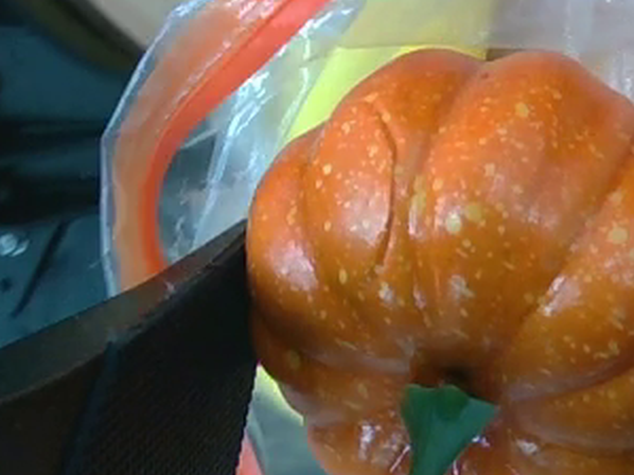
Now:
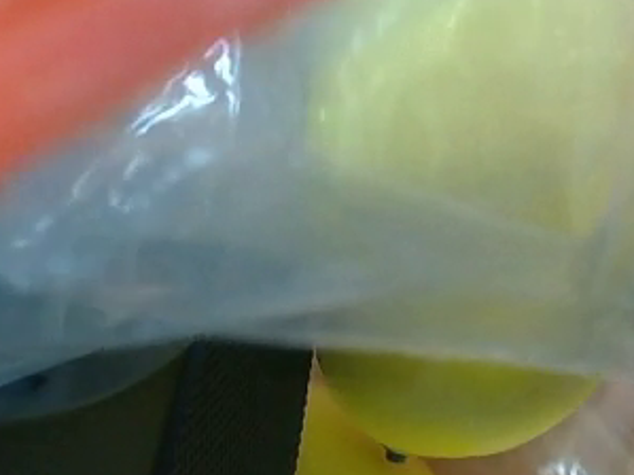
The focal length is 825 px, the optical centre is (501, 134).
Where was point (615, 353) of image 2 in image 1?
hidden
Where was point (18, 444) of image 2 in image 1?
on the gripper
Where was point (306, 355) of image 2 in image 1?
on the gripper
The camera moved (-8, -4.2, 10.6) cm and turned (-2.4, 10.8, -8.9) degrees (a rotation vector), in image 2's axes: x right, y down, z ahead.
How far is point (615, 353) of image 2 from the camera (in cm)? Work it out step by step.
In image 1: hidden, so can't triangulate
Depth ≈ 17.3 cm
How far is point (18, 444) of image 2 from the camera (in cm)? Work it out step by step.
In image 1: it moves with the camera, so can't triangulate
Depth ≈ 5.6 cm
